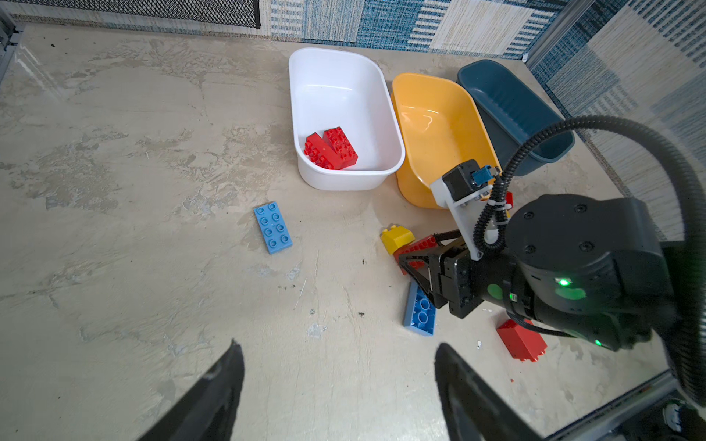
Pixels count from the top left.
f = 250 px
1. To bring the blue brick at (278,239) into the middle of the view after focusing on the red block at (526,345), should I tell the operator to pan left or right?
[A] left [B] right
[A] left
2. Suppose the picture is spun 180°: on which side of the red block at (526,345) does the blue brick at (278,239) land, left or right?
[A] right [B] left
[A] right
